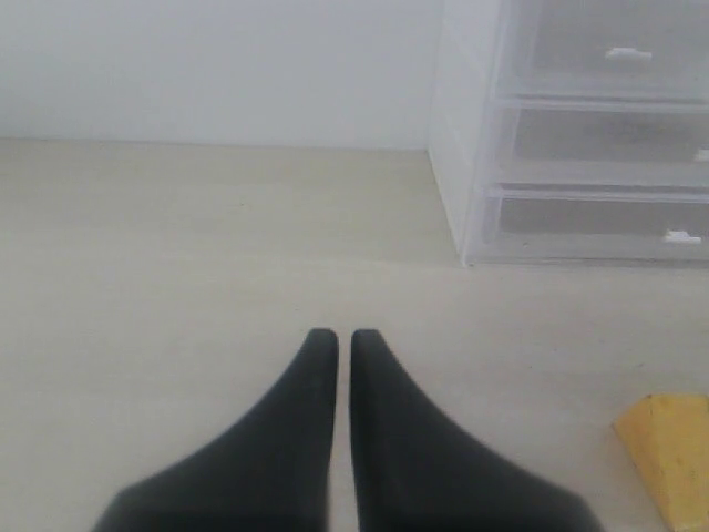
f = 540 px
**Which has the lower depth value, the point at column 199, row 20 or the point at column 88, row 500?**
The point at column 88, row 500.

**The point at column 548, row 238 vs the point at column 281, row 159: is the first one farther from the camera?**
Nope.

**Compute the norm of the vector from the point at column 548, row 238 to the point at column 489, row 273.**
Estimated: 2.2 inches.

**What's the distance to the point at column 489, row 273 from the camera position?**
It's 18.1 inches away.

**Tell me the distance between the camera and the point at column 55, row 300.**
About 16.4 inches from the camera.

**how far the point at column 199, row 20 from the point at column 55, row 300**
13.3 inches

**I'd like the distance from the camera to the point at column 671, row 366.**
It's roughly 14.8 inches from the lens.

